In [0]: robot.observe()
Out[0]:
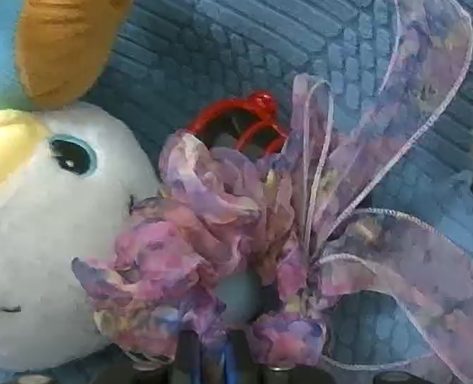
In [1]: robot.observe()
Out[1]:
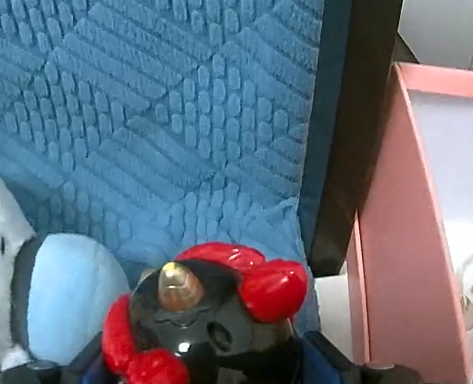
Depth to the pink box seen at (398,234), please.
Somewhere near 0.215 m.

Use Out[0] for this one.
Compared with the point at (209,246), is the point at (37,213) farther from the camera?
Yes.

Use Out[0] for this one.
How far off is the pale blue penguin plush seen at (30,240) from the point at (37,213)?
That's roughly 0.011 m.

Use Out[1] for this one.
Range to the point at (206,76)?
Approximately 0.246 m.

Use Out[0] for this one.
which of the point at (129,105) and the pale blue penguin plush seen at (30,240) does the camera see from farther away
Farther: the point at (129,105)

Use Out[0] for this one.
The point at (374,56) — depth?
0.218 m or so.

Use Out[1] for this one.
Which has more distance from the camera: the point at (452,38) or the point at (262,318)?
The point at (452,38), by depth.

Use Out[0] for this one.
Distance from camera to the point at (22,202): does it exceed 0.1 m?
Yes.

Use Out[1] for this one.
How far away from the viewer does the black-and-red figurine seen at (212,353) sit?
0.109 m from the camera.

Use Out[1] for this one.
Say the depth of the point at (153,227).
Depth: 0.306 m.

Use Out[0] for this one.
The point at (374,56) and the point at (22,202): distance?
I'd say 0.158 m.

